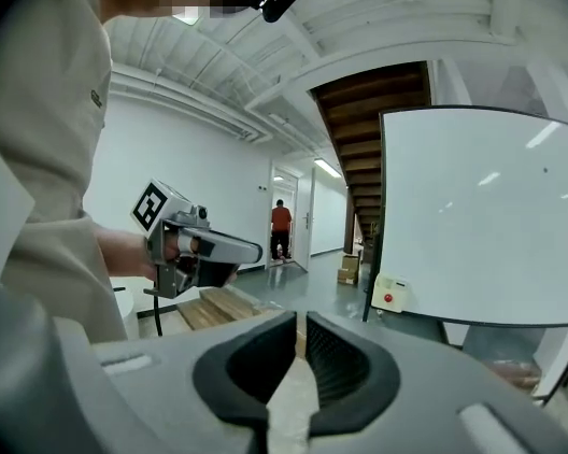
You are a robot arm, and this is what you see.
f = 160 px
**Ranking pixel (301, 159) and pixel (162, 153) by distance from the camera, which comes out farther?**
Pixel (301, 159)

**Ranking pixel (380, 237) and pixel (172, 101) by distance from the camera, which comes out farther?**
Pixel (172, 101)

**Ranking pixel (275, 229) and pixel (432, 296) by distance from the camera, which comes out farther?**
Pixel (275, 229)

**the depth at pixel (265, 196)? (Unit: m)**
3.0 m

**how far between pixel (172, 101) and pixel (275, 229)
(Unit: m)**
2.7 m

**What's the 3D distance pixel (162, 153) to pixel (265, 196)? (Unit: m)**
1.8 m

